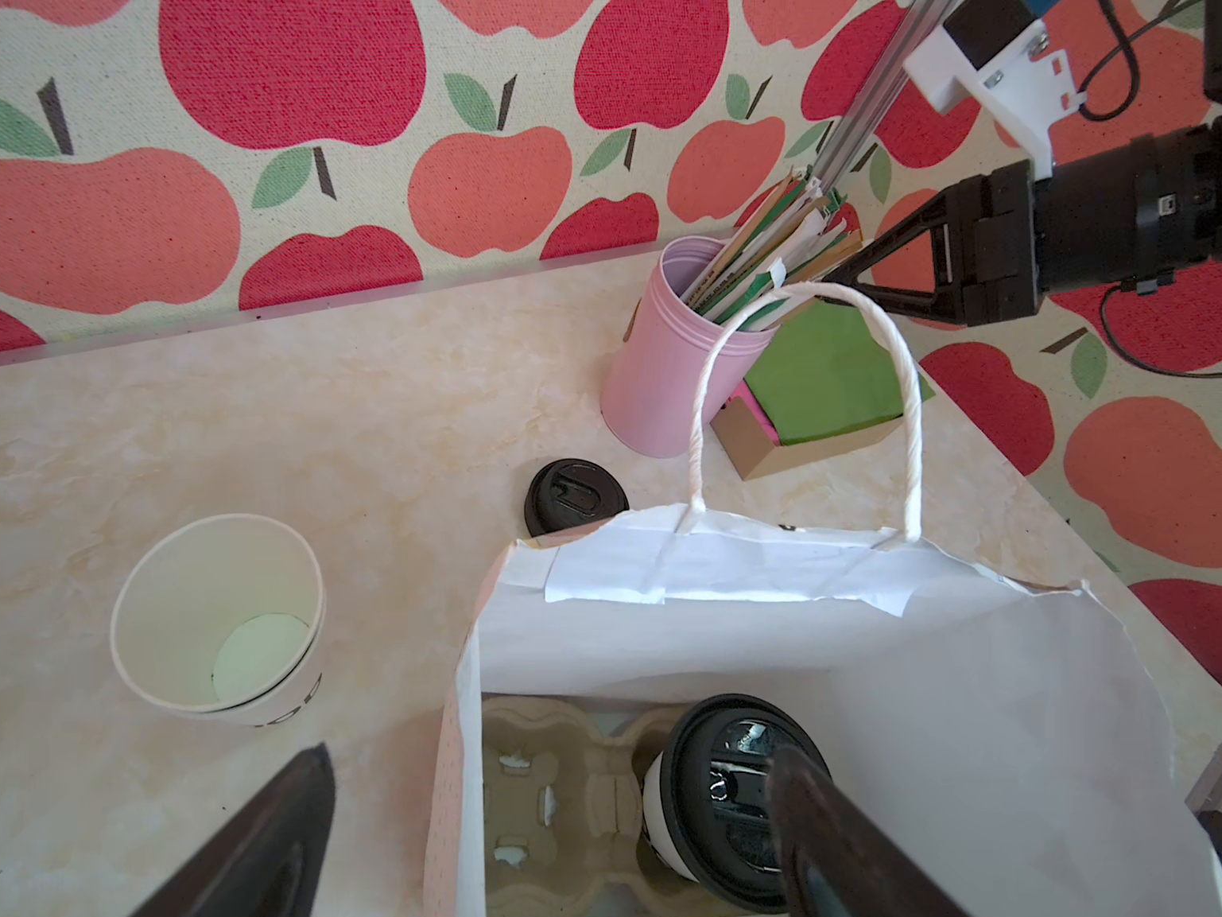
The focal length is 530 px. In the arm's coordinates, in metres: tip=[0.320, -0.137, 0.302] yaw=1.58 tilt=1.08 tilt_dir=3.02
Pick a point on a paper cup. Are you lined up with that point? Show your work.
Paper cup: pixel (219, 604)
Spot straight below the gripper: (445, 832)
Gap right in the image ≈ -0.146 m
Gap up in the image ≈ 0.103 m
Image right, in the arm's axes = (cos(yaw), sin(yaw)) = (cos(1.58), sin(1.58)) = (-0.009, 1.000)
Image up, in the arm's axes = (-sin(yaw), cos(yaw)) = (-1.000, -0.009)
Move = gap right × image right + gap up × image up = -0.146 × (-0.009, 1.000) + 0.103 × (-1.000, -0.009) = (-0.102, -0.147) m
Target = tip + move = (0.320, -0.137) + (-0.102, -0.147) = (0.218, -0.284) m
Length of the move = √((-0.102)² + (-0.147)²) = 0.179 m
Lined up (within 0.02 m)? 0.179 ≥ 0.02, so no
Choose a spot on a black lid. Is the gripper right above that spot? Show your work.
Black lid: pixel (732, 730)
Spot straight below the gripper: (445, 832)
Gap right in the image ≈ 0.128 m
Gap up in the image ≈ 0.036 m
Image right, in the arm's axes = (cos(yaw), sin(yaw)) = (cos(1.58), sin(1.58)) = (-0.009, 1.000)
Image up, in the arm's axes = (-sin(yaw), cos(yaw)) = (-1.000, -0.009)
Move = gap right × image right + gap up × image up = 0.128 × (-0.009, 1.000) + 0.036 × (-1.000, -0.009) = (-0.037, 0.128) m
Target = tip + move = (0.320, -0.137) + (-0.037, 0.128) = (0.283, -0.009) m
Length of the move = √((-0.037)² + 0.128²) = 0.133 m
Lined up (within 0.02 m)? 0.133 ≥ 0.02, so no
